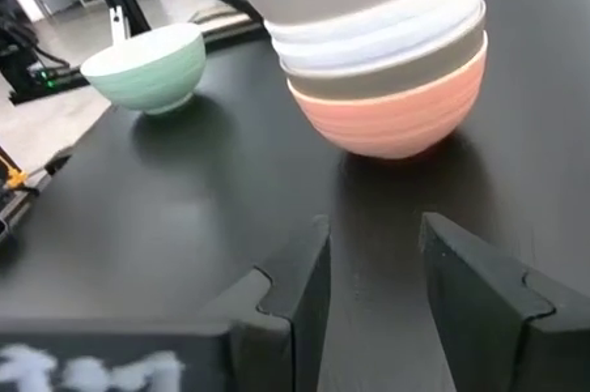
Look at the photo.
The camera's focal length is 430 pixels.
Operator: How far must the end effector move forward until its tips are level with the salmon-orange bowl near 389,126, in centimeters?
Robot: around 16.8 cm
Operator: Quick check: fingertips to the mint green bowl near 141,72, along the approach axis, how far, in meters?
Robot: around 0.377 m
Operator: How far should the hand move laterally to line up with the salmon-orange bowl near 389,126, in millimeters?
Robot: 25 mm right
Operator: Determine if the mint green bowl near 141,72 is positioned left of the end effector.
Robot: yes
